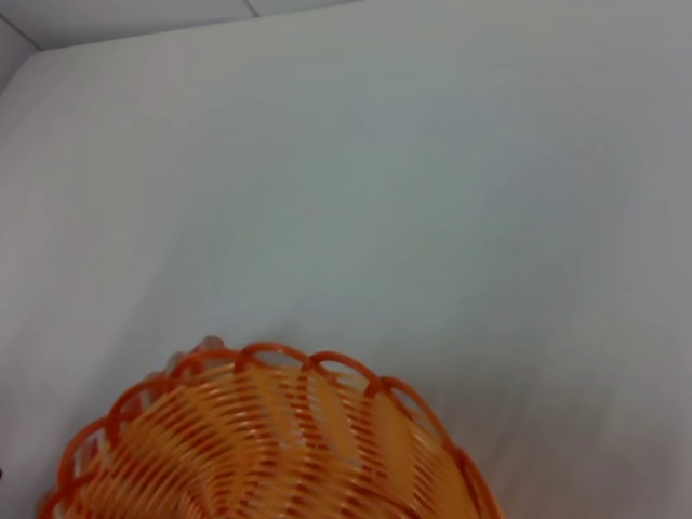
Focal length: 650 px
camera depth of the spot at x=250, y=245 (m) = 0.399
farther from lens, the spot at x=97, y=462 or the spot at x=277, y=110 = spot at x=277, y=110
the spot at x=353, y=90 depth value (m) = 0.420
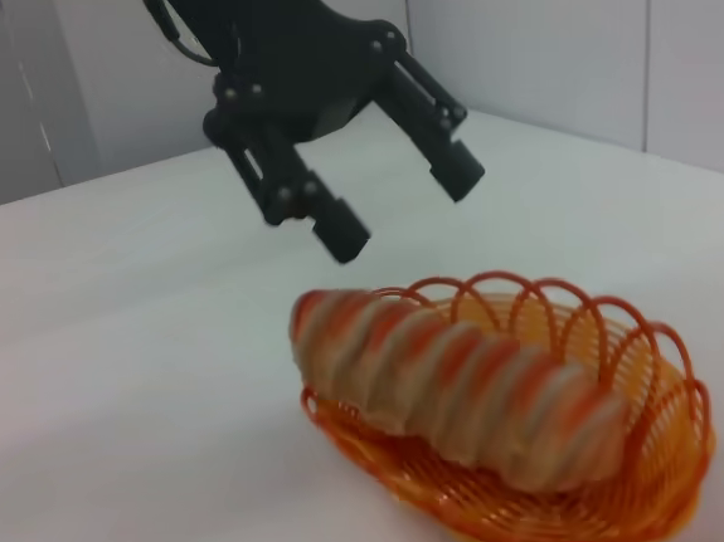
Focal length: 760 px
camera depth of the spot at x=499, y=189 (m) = 0.641
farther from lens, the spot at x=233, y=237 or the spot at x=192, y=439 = spot at x=233, y=237
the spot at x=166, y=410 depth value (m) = 0.414
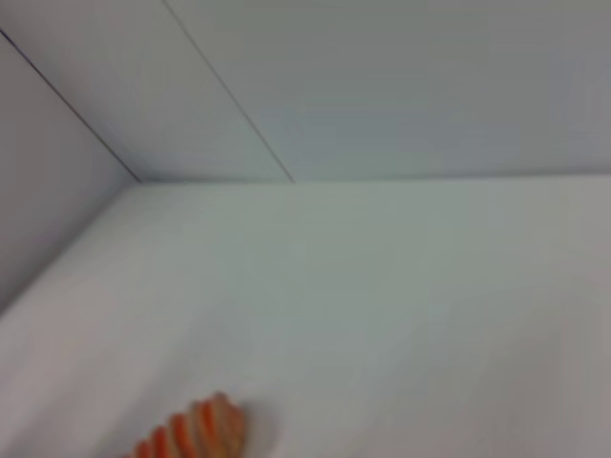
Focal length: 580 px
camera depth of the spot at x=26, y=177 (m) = 0.866
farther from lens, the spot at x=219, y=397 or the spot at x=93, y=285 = spot at x=93, y=285
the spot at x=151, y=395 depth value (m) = 0.510
